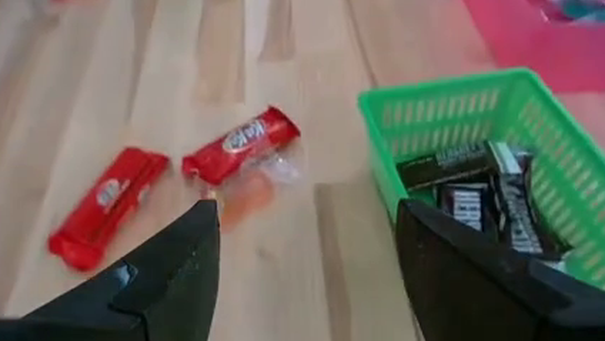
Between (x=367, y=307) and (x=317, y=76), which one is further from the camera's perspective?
(x=317, y=76)

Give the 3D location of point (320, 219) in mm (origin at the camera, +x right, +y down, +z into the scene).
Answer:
(10, 29, 290)

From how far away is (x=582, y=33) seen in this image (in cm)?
31.2

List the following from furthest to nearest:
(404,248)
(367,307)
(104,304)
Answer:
(367,307)
(404,248)
(104,304)

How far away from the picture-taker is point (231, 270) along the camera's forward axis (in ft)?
0.877

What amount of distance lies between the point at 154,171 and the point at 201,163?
32mm

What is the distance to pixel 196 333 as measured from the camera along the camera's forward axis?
83mm

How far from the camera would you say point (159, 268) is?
0.231 ft

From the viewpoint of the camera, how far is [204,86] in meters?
0.364

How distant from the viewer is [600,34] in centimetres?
31.4

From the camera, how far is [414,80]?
36.8 cm

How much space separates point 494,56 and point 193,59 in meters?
0.249

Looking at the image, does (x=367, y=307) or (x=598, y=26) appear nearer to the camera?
(x=367, y=307)

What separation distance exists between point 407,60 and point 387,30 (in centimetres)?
4.3

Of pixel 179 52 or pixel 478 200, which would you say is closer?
pixel 478 200

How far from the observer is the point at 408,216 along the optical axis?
3.99 inches

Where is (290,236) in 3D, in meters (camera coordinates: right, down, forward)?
(-0.008, 0.039, 0.282)

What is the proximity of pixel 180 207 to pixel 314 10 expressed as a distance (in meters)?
0.236

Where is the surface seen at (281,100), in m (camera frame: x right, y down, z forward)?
(-0.016, -0.054, 0.354)

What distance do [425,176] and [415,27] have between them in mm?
180

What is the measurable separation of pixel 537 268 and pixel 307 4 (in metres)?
0.400

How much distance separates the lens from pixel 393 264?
10.68 inches

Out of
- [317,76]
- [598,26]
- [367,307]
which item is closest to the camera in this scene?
[367,307]
